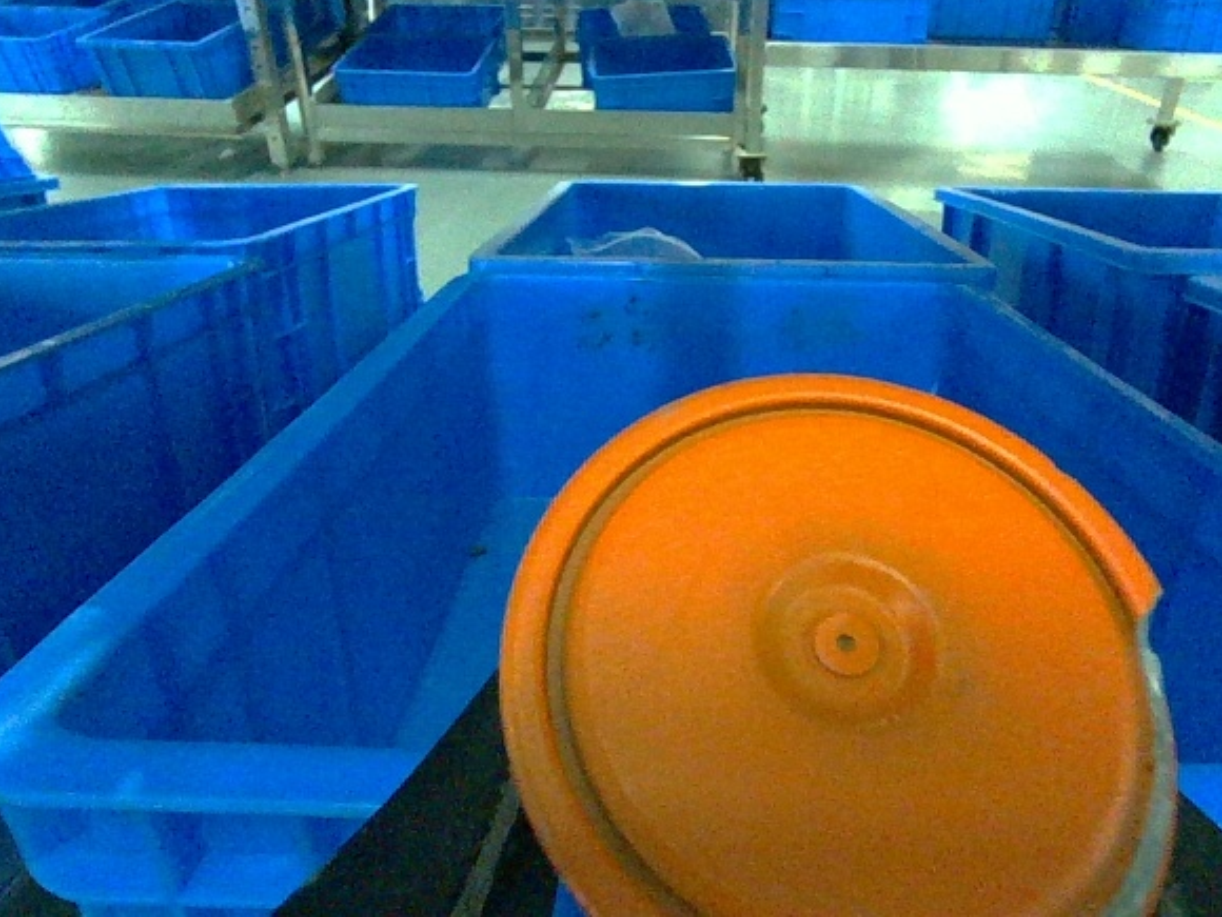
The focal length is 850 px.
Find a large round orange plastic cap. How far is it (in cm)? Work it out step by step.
Pixel: (829, 665)
Opposite edges: (504, 646), (1145, 646)
Apparent size = 1145 − 504 = 641 px
Real size ≈ 4.9 cm
Distance = focal length × real size ÷ apparent size = 850 × 4.9 ÷ 641 = 6.5 cm
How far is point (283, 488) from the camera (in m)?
0.25
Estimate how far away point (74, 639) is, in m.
0.18
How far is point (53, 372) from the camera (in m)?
0.38
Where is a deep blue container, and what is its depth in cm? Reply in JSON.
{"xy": [749, 230], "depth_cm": 97.5}
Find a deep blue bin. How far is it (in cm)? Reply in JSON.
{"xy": [1096, 264], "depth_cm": 62.3}
